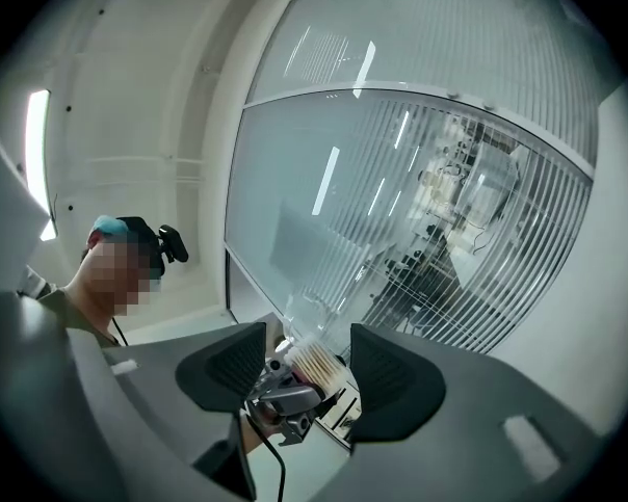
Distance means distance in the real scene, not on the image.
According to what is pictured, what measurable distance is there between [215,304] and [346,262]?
1856 mm

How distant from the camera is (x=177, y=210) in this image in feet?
5.191

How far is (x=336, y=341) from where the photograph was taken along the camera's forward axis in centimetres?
62.7

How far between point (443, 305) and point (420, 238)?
196 millimetres

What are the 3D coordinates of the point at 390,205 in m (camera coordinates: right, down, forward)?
(0.216, -0.129, 0.409)

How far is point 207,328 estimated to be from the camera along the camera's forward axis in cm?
141.0

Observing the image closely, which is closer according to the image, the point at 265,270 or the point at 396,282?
the point at 396,282

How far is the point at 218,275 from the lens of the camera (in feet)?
4.908

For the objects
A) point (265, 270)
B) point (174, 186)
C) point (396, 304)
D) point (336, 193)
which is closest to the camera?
point (396, 304)

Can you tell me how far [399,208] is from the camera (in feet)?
1.293

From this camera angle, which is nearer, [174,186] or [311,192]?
[311,192]

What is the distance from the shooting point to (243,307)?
1611 mm

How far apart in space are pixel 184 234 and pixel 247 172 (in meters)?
1.712

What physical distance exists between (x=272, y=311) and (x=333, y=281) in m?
0.482

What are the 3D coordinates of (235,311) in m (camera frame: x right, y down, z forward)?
(-0.909, 0.704, 1.648)

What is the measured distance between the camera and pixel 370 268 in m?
0.483

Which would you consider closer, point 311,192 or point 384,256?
point 384,256

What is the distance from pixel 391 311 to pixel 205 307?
200.5 centimetres

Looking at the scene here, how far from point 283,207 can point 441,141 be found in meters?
0.627

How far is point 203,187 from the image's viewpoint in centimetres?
151.8

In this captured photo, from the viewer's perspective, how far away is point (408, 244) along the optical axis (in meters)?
0.395

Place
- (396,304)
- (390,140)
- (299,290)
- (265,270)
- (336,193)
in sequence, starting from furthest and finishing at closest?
(265,270) → (299,290) → (336,193) → (396,304) → (390,140)

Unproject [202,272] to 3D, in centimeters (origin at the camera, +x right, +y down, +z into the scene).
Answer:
(-165.2, 32.8, 202.4)
